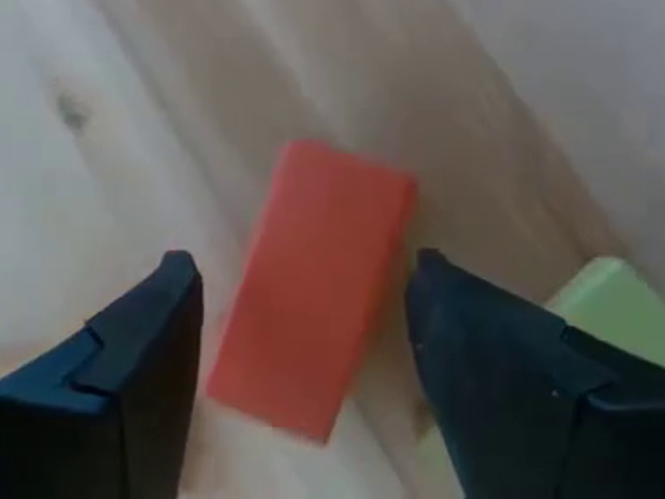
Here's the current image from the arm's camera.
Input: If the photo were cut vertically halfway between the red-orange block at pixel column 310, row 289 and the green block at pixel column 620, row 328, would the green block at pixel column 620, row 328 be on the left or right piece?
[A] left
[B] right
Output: [B]
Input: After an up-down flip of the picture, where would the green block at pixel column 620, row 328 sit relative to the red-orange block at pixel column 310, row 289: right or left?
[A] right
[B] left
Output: [A]
